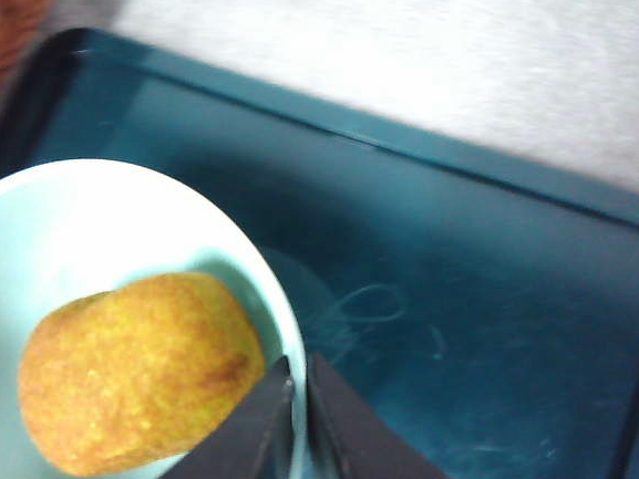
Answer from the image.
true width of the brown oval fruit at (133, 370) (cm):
4.6
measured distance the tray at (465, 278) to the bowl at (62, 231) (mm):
131
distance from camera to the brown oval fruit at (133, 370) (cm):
12.6
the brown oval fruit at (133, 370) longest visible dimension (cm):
6.6
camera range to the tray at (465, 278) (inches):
6.7
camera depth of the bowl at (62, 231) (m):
0.151
